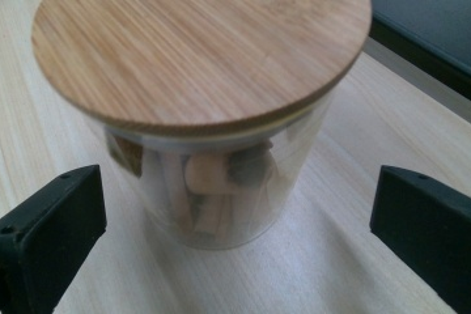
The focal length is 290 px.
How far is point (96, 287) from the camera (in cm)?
10.9
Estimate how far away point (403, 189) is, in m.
0.073
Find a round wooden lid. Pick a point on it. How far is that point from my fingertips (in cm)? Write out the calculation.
Where the fingertips would meet: pixel (233, 173), depth: about 11.2 cm
Round wooden lid: pixel (190, 68), depth: about 4.6 cm
Ahead = object depth - fingertip depth = 4.6 - 11.2 = -6.6 cm
Right of the fingertips: about -1.2 cm
Down from the fingertips: about -2.1 cm
Total distance = sqrt(ahead^2 + right^2 + down^2) = sqrt((-6.6)^2 + (-1.2)^2 + (-2.1)^2) = 7.0 cm
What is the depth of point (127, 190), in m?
0.129
